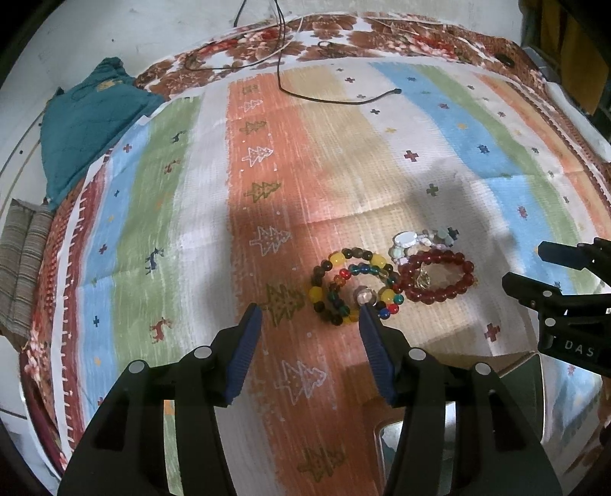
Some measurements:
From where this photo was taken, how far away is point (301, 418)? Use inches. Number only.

6.1

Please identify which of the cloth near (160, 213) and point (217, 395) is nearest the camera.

point (217, 395)

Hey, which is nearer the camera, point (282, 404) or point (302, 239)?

point (282, 404)

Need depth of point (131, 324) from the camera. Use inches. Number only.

8.0

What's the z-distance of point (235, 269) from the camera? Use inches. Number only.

8.6

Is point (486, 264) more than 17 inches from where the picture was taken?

No

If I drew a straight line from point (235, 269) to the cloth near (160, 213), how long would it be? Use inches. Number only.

5.7

